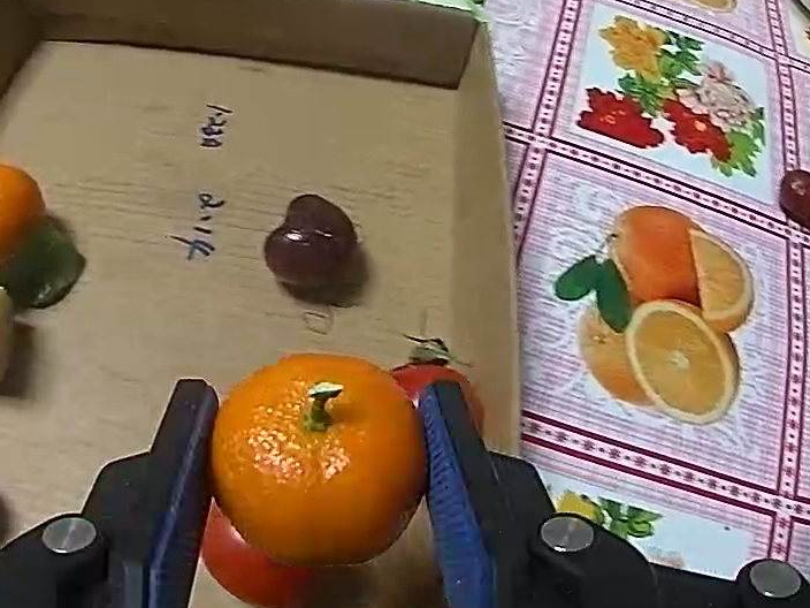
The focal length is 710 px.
Suppose scene points in front of the lens get negative z values. Which object's z is the minimum of the two, the tomato at column 245, row 570 or the orange at column 315, row 440? Return JSON. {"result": "the tomato"}
To focus on the orange at column 315, row 440 instead of the tomato at column 245, row 570, should a photographer set the lens nearer or farther? Return JSON. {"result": "nearer"}
